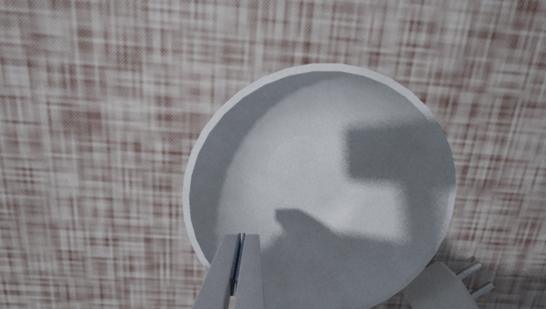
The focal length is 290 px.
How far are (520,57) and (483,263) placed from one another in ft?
0.449

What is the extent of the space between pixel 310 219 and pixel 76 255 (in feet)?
0.506

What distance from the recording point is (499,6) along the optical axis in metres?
0.162

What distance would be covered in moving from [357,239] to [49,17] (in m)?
0.211

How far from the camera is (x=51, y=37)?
0.158 metres

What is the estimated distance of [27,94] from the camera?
16.4 cm

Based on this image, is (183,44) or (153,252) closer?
(183,44)

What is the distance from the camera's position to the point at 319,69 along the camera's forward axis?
0.384 ft

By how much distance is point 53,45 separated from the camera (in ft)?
0.520

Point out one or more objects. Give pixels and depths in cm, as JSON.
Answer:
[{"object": "bowl", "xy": [323, 185], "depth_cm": 18.0}, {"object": "plug", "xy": [443, 288], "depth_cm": 17.8}]

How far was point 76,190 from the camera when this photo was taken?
0.179 meters

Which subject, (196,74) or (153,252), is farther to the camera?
(153,252)

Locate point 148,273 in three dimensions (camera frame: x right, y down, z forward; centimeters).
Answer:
(-8.4, 8.0, 19.5)

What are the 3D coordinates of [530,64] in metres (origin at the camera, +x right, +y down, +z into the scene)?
(0.151, -0.053, 0.170)

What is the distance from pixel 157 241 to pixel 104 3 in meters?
0.143

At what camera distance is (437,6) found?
0.527ft

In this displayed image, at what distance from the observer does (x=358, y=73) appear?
0.118 metres

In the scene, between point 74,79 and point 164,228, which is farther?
point 164,228
